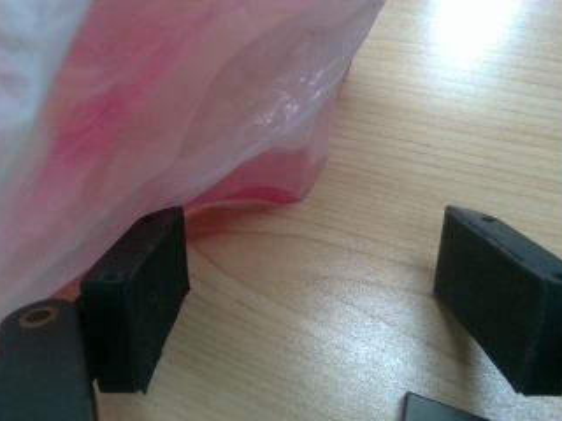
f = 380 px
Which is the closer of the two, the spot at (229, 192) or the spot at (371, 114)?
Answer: spot at (229, 192)
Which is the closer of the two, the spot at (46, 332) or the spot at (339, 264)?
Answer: spot at (46, 332)
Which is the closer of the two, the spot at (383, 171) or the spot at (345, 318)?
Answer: spot at (345, 318)
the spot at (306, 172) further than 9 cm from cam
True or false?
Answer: True.
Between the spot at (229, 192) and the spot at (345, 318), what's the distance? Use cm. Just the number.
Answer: 5.3
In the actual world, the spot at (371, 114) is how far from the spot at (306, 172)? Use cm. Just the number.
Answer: 4.2
